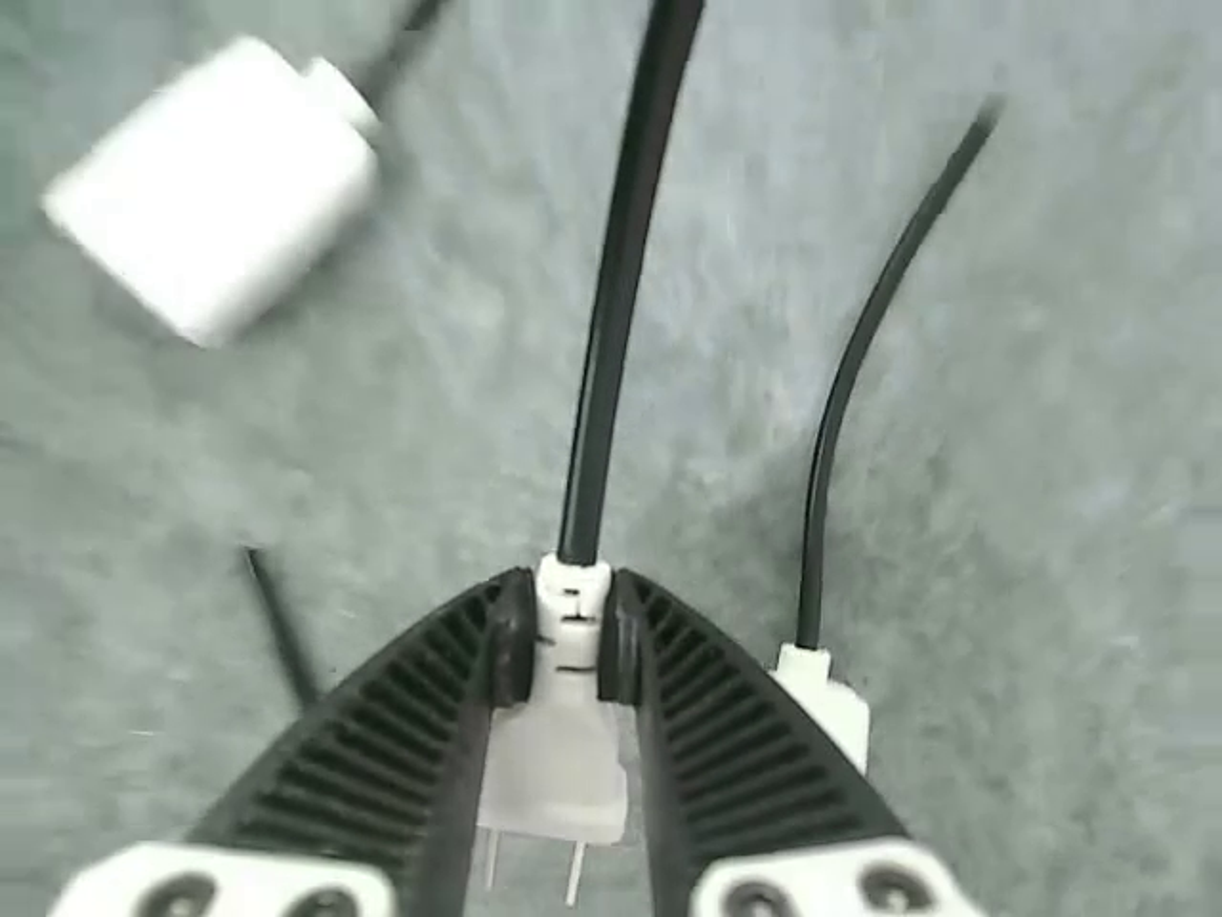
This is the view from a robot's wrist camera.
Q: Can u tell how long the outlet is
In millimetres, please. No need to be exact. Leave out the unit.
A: 63
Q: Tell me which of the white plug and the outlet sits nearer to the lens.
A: white plug
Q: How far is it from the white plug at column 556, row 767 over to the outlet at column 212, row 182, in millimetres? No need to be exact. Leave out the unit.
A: 129
